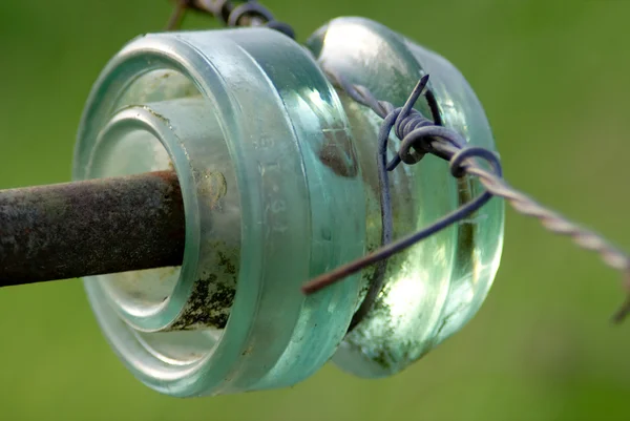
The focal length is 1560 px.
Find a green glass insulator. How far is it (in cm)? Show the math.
Position in the image: (281, 207)
Edge pixels: (86, 112), (480, 301)
Size in the image = sqrt((480 - 86)^2 + (301 - 112)^2) = 437 px
Actual size: about 8.0 cm
Depth = focal length * actual size / size in the image = 1560 * 8.0 / 437 = 28.6 cm
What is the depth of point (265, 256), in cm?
26.7
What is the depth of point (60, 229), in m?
0.27
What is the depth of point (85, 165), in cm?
31.7
